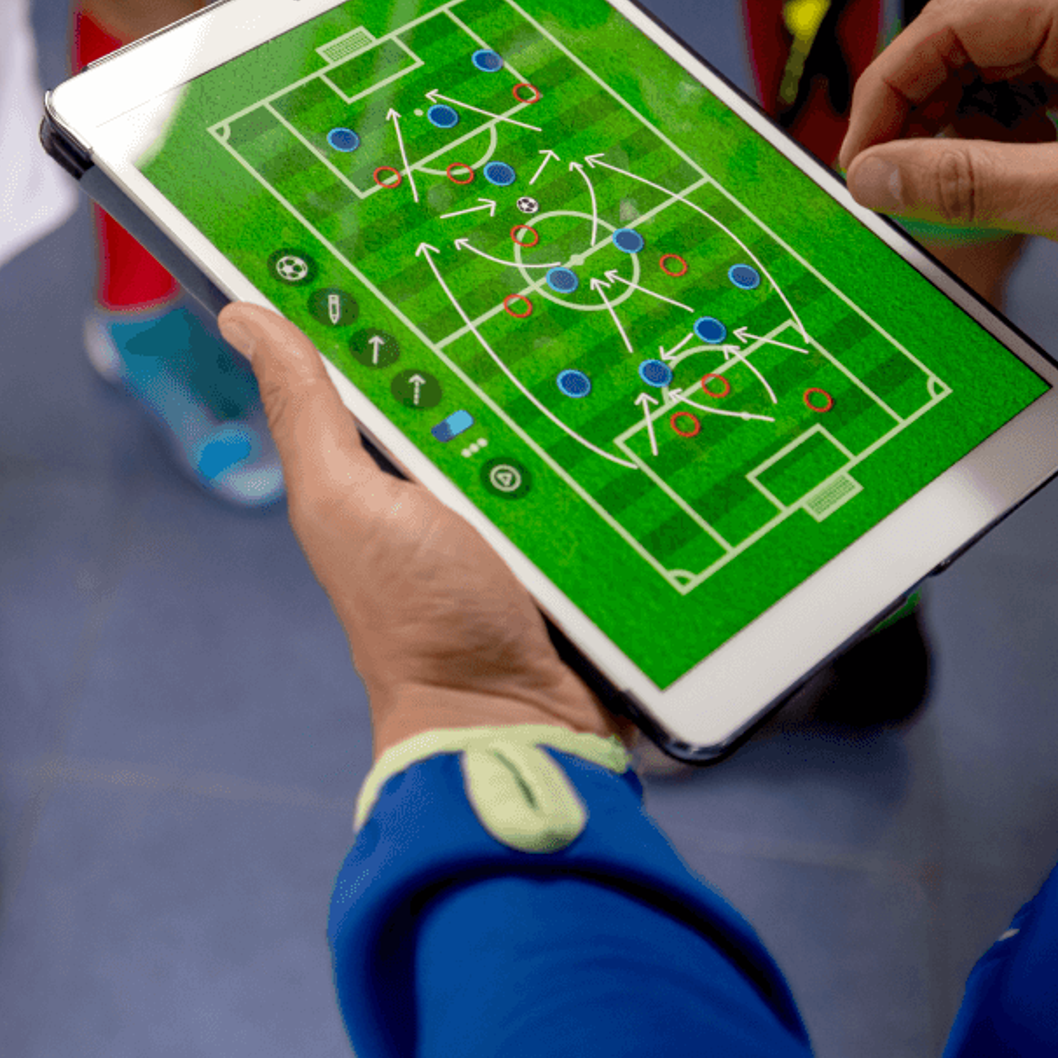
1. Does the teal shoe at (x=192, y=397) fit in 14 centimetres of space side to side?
Yes
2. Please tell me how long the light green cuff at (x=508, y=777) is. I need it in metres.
About 0.08 metres
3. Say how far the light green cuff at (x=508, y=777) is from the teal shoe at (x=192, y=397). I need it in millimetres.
About 900 millimetres
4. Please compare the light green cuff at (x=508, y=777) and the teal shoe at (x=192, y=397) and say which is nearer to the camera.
The light green cuff
